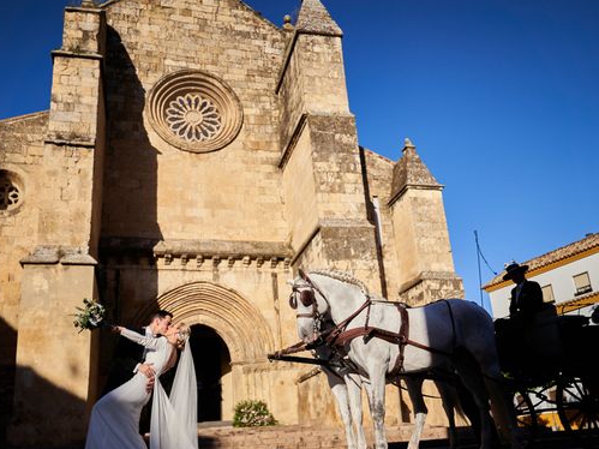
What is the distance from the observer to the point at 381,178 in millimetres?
14653

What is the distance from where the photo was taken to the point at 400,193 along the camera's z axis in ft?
45.1

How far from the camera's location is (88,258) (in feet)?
32.3

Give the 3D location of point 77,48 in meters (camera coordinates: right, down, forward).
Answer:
(-4.80, -3.80, 11.65)

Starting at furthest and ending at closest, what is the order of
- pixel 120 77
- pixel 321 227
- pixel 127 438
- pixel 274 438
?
1. pixel 120 77
2. pixel 321 227
3. pixel 274 438
4. pixel 127 438

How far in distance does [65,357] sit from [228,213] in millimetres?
5609

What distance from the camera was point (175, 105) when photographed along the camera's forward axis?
47.2ft

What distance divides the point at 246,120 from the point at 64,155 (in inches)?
214

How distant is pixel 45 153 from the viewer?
10.5m

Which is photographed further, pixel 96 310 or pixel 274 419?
pixel 274 419

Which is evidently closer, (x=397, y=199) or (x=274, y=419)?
(x=274, y=419)

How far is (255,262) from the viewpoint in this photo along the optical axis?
13067mm

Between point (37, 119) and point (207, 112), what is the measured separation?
13.8 feet

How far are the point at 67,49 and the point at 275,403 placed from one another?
29.3 feet

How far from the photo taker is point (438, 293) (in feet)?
40.4

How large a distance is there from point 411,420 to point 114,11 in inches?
496

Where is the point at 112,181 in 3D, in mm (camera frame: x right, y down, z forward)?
(-4503, -1024, 12867)

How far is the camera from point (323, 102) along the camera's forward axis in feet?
41.2

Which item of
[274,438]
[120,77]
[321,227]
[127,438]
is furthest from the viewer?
[120,77]

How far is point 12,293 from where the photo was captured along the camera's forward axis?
11268 millimetres

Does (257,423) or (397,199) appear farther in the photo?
(397,199)

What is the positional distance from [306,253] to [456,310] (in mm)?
6132

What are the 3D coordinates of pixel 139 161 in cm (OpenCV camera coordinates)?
(-396, -156, 1330)
